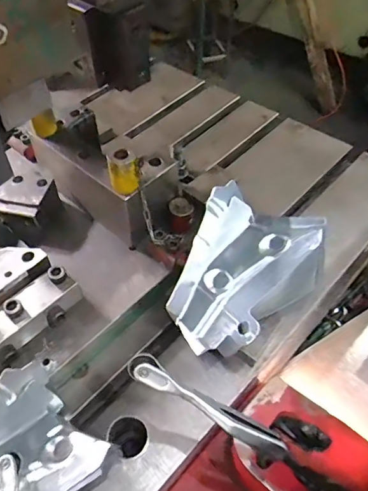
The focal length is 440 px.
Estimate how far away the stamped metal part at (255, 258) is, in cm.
60.6
